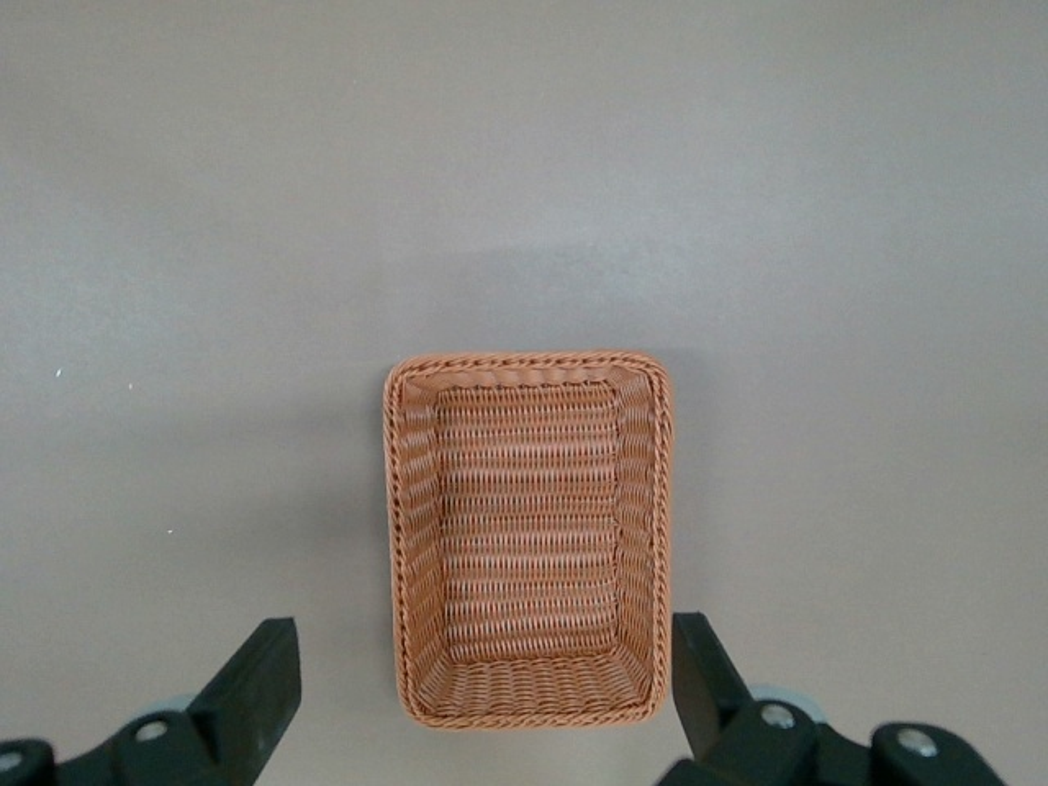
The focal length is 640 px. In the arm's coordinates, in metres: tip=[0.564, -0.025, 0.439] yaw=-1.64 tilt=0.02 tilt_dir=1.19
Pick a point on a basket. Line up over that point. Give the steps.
Basket: at (529, 459)
Where the gripper would land: (521, 409)
Offset right in the image ≈ 0.006 m
Offset up in the image ≈ -0.048 m
Image right, in the arm's axes = (cos(yaw), sin(yaw)) = (cos(-1.64), sin(-1.64)) = (-0.069, -0.998)
Image up, in the arm's axes = (-sin(yaw), cos(yaw)) = (0.998, -0.069)
Move = offset right × image right + offset up × image up = 0.006 × (-0.069, -0.998) + (-0.048) × (0.998, -0.069) = (-0.048, -0.003) m
Target = tip + move = (0.564, -0.025) + (-0.048, -0.003) = (0.516, -0.028) m
Distance to move = √((-0.048)² + (-0.003)²) = 0.048 m
Already lined up (within 0.02 m)? 0.048 ≥ 0.02, so no
